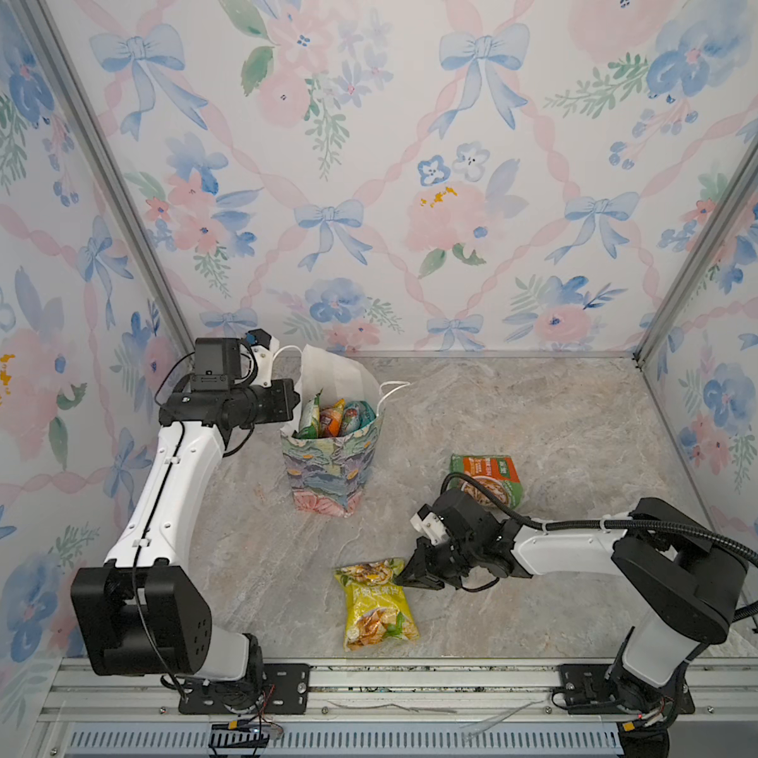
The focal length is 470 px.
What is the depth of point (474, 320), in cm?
119.2
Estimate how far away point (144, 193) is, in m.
0.933
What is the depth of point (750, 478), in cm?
90.5
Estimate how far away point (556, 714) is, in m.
0.740
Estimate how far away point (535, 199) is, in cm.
95.8
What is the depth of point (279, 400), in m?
0.723
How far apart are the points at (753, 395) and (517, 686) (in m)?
0.686
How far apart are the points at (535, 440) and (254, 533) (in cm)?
63.7
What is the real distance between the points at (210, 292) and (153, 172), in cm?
28.2
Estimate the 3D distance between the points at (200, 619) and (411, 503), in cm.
55.6
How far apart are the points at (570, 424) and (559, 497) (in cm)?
19.8
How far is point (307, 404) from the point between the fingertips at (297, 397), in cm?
5.8
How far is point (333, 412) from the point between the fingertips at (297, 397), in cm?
9.6
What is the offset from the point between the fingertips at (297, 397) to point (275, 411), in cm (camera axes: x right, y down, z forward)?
-1.5, 2.4, -10.1
